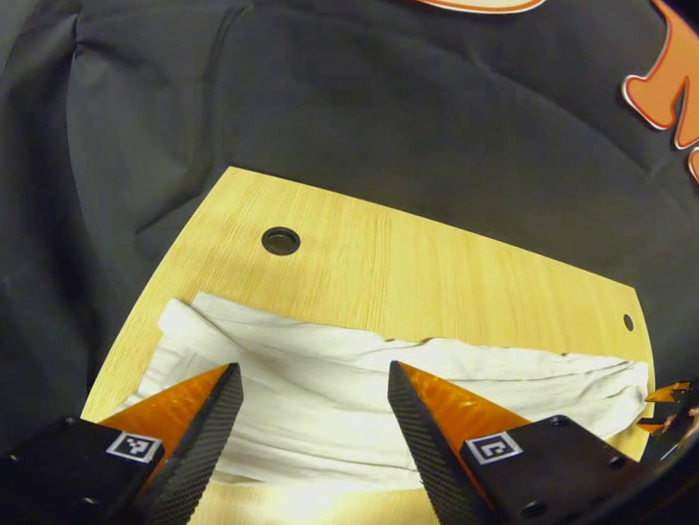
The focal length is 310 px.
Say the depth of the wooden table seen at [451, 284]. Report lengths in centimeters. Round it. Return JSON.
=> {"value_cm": 49}
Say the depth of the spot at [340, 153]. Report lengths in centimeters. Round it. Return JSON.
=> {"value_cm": 47}
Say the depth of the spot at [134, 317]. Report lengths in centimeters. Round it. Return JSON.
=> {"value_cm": 31}
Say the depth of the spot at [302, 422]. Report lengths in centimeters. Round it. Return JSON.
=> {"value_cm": 29}
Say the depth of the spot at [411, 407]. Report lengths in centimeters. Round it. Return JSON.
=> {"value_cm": 11}
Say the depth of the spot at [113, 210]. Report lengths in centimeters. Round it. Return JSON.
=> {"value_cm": 37}
